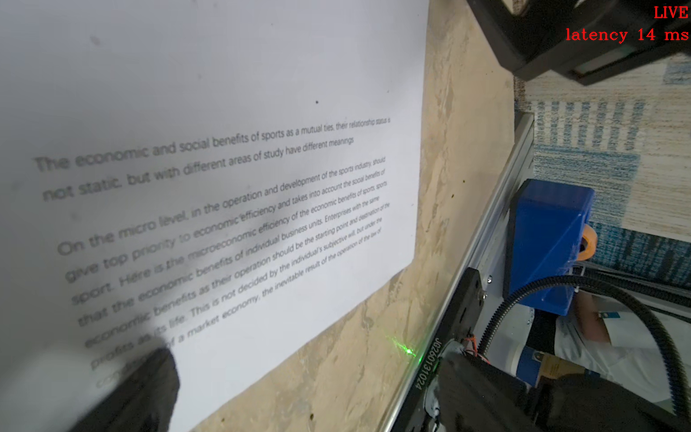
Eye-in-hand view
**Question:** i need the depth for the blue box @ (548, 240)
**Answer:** about 374mm

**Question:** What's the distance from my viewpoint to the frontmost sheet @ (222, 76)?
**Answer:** about 83mm

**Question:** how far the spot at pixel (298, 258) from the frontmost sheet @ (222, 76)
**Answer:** about 71mm

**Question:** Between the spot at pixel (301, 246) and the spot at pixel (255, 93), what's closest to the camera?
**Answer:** the spot at pixel (255, 93)

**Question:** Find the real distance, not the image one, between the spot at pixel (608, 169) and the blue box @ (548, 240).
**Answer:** about 117mm

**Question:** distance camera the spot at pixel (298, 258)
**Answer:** about 125mm

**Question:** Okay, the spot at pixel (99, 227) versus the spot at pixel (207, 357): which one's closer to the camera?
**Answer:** the spot at pixel (99, 227)

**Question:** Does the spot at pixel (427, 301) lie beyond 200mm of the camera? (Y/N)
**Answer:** Y

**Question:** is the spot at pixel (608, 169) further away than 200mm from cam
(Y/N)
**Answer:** Y

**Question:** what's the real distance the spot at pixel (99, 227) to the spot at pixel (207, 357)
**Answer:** about 56mm

